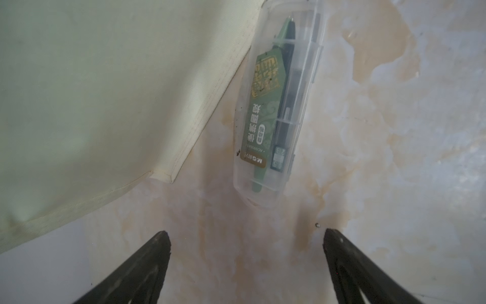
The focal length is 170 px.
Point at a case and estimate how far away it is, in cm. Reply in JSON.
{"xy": [284, 55], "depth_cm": 10.7}
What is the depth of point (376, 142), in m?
0.102
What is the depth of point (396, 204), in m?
0.102
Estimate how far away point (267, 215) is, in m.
0.148
